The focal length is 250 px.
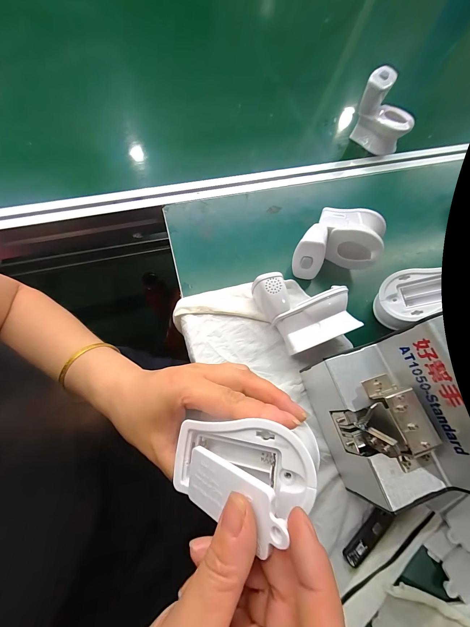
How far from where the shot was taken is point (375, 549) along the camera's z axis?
0.788 feet

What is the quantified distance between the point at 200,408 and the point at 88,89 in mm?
979

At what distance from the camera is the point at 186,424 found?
0.172 metres

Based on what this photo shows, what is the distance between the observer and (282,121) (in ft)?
2.449

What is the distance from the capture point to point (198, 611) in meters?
0.105

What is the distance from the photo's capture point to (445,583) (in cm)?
23.5

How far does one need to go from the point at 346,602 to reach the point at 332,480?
0.293 feet

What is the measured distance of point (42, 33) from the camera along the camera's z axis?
645mm

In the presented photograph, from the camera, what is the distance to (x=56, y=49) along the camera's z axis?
671 mm

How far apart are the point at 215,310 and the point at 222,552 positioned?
9.50 inches

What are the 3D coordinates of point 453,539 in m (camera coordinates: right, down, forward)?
(0.207, 0.214, 0.238)

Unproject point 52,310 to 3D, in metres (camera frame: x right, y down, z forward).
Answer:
(-0.211, -0.003, 0.290)

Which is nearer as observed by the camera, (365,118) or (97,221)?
(97,221)

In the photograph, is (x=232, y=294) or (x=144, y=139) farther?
(x=144, y=139)

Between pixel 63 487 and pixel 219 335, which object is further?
pixel 219 335

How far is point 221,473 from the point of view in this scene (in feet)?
0.470

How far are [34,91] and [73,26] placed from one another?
209 millimetres

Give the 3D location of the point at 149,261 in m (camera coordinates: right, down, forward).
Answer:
(-0.299, -0.181, 0.883)

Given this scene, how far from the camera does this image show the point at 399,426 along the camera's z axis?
7.73 inches

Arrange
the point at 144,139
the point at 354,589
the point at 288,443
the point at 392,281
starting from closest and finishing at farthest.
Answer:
the point at 288,443, the point at 354,589, the point at 392,281, the point at 144,139

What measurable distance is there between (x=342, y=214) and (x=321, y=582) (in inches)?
14.25

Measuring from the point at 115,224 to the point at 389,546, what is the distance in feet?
1.679

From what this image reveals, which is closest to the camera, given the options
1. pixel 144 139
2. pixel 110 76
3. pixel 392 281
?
pixel 392 281
